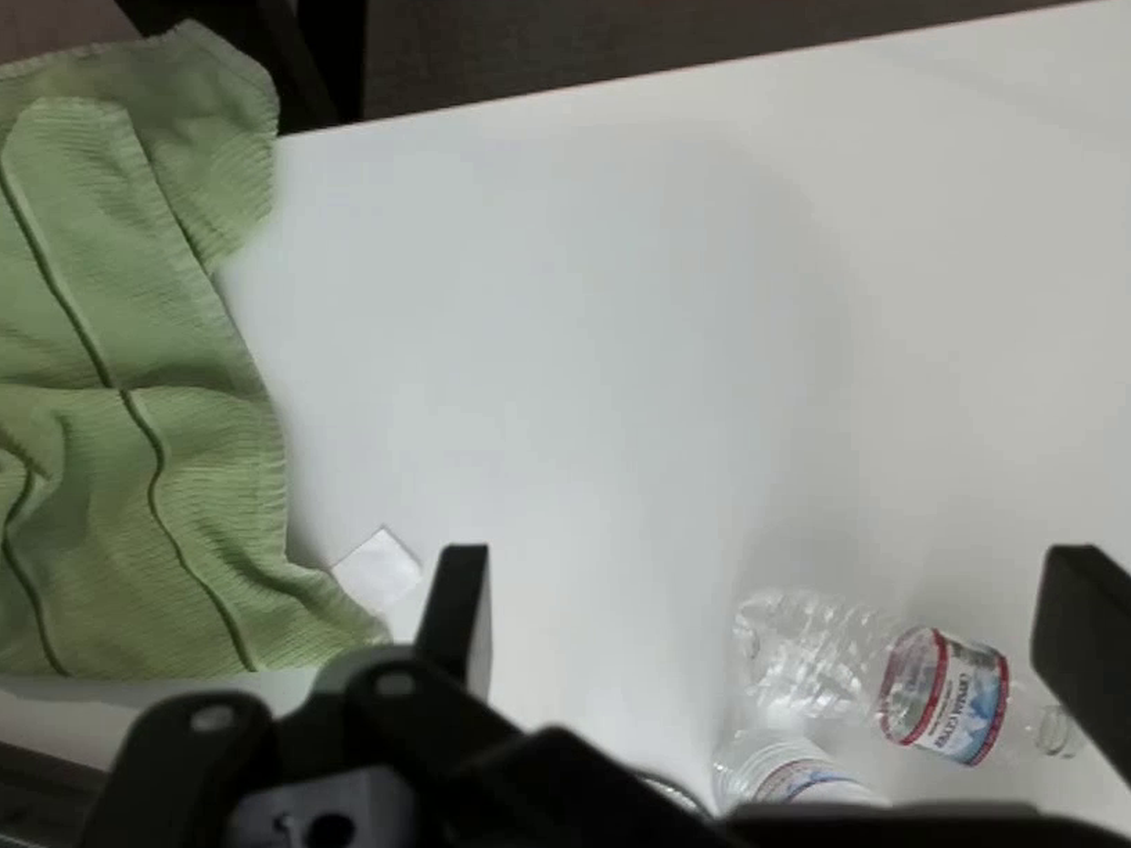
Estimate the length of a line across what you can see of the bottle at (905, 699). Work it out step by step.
Actual size ≈ 6.3 cm
Endpoints: (895, 743), (922, 628)
Size in the image = sqrt((922 - 895)^2 + (743 - 628)^2) = 118 px
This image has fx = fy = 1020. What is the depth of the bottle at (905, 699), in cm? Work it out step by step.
Distance = focal length * actual size / size in the image = 1020 * 6.3 / 118 = 54.5 cm
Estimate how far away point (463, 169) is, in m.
0.58
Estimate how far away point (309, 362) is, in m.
0.57
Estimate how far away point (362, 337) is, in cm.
57.2
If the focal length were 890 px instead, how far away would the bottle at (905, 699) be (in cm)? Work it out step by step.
Distance = focal length * actual size / size in the image = 890 * 6.3 / 118 = 47.5 cm
